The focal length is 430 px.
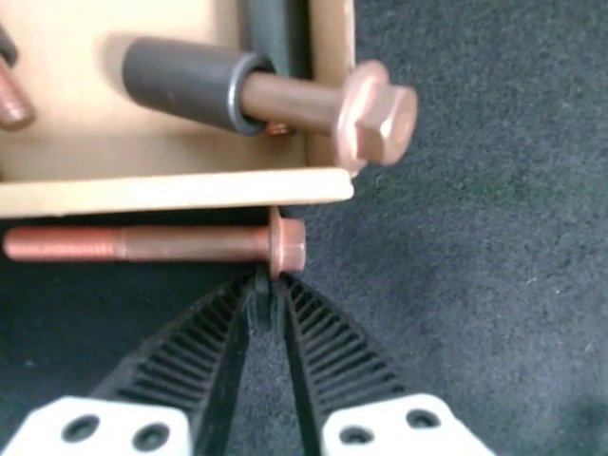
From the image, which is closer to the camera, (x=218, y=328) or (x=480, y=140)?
(x=218, y=328)

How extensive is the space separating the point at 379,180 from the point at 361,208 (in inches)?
0.40

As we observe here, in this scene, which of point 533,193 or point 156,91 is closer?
point 156,91

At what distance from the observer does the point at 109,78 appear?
4.55 inches

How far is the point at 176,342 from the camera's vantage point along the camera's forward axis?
0.317 ft

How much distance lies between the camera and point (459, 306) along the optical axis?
0.434 ft

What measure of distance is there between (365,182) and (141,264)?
6.8cm

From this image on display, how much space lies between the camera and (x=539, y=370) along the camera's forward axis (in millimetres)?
137

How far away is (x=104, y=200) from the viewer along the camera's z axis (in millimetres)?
79

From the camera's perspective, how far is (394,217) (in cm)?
12.9

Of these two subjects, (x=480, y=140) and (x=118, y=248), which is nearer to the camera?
(x=118, y=248)

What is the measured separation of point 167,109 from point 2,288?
6.3 centimetres

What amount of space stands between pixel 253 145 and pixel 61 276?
62 millimetres

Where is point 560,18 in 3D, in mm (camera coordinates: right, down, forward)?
(82, -67, 137)

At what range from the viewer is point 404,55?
0.129 m

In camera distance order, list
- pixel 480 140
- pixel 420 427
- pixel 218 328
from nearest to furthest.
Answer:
1. pixel 420 427
2. pixel 218 328
3. pixel 480 140

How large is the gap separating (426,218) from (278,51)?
0.064m

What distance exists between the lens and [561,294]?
0.138m

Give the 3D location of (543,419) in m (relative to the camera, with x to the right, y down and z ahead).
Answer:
(0.077, 0.061, 0.138)

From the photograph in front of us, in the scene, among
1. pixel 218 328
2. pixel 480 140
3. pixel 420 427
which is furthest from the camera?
pixel 480 140

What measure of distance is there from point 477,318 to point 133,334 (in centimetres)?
10.1

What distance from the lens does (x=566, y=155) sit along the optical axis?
0.452 ft

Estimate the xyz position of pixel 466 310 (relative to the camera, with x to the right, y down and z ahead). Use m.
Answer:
(0.050, 0.025, 0.133)
